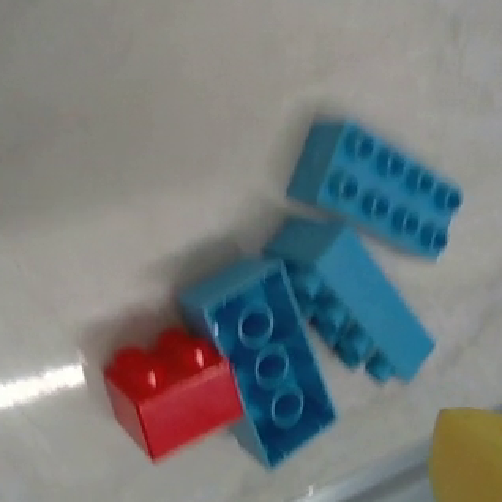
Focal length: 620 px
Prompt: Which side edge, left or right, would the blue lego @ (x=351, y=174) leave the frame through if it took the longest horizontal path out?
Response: left

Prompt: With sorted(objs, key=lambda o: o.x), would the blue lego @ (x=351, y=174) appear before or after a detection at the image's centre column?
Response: after

